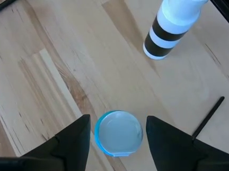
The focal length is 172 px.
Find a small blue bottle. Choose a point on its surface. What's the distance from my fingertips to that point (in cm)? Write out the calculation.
Where the fingertips would meet: at (120, 126), depth ≈ 11.0 cm
Small blue bottle: at (118, 132), depth ≈ 10.4 cm
Ahead = object depth - fingertip depth = 10.4 - 11.0 = -0.6 cm
Right of the fingertips ≈ -0.1 cm
Down from the fingertips ≈ 0.3 cm
Straight-line distance = √(ahead² + right² + down²) = √((-0.6)² + (-0.1)² + 0.3²) = 0.7 cm
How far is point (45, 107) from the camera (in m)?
0.20
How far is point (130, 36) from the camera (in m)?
0.22
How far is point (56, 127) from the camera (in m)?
0.20
